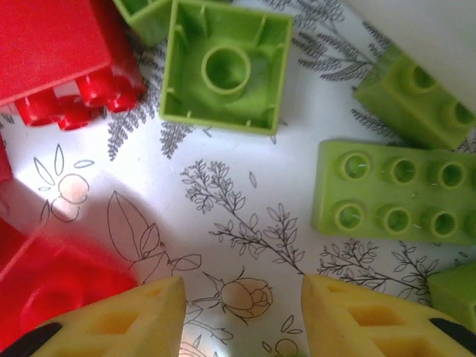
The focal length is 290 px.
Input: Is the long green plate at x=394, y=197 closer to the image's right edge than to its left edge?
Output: yes
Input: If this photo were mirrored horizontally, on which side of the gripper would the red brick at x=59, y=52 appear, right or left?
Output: right
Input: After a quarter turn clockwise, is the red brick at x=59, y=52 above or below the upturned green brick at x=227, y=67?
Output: above
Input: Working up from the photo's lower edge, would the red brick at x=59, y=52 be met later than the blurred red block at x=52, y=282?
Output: yes
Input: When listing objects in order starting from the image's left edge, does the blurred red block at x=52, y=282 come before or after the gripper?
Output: before
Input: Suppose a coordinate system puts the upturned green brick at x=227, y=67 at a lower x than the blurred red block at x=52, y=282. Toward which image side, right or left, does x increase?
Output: left
